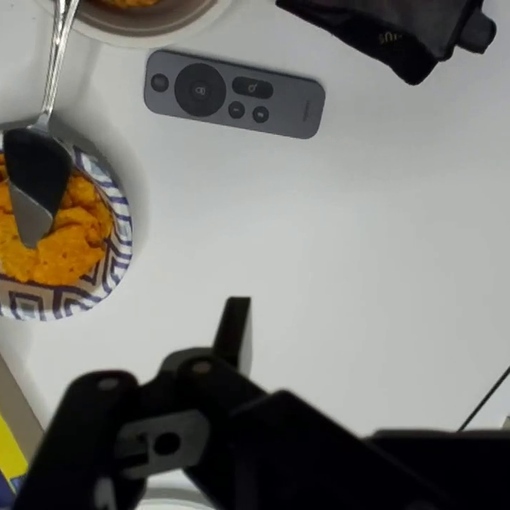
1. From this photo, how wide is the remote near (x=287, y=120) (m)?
about 0.048m
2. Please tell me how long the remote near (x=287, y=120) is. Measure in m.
about 0.140m
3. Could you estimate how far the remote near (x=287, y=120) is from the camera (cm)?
about 42.3cm
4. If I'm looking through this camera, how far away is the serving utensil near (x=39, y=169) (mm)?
about 368mm
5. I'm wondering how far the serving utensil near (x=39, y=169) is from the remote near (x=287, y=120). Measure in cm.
about 19.0cm
